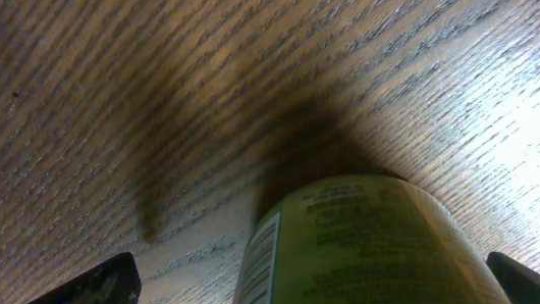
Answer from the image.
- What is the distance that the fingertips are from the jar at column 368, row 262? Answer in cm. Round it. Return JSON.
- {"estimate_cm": 4}
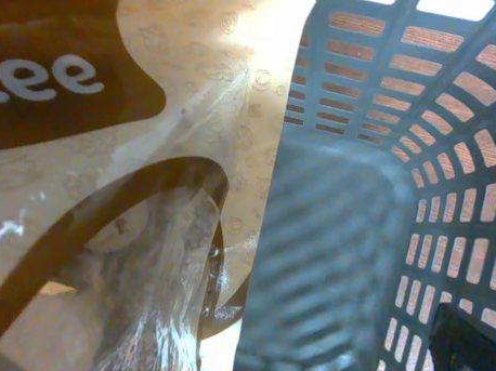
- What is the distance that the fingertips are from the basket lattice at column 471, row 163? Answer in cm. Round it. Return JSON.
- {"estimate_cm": 19}
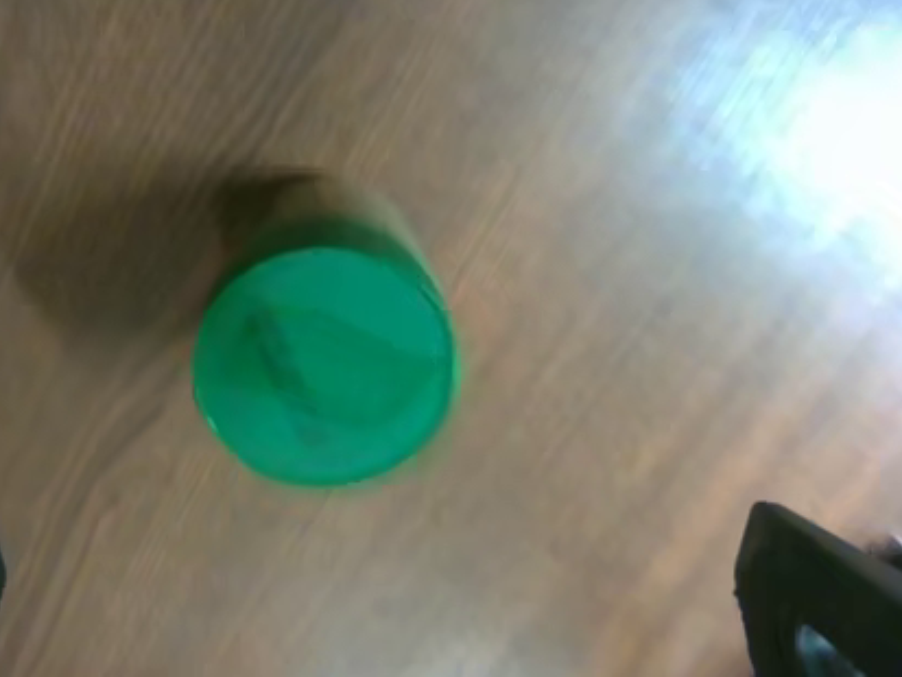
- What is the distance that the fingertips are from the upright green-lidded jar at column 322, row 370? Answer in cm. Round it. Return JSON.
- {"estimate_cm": 8}
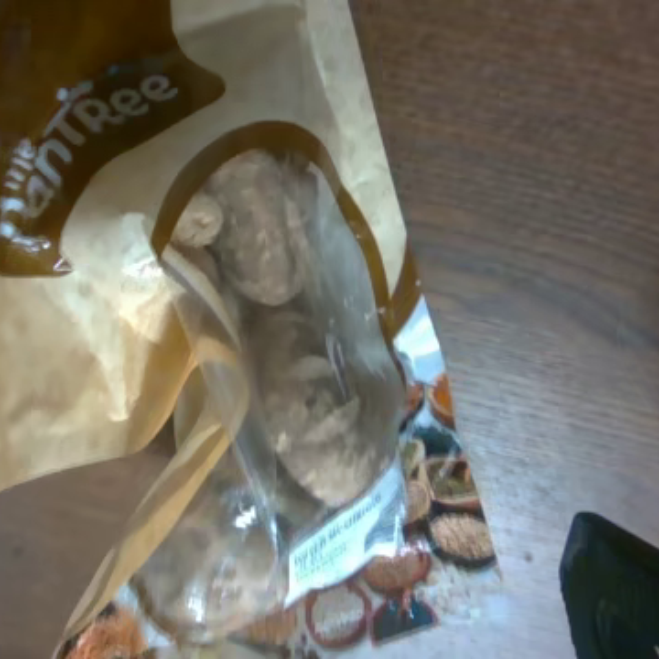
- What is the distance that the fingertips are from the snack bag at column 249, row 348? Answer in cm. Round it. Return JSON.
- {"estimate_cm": 5}
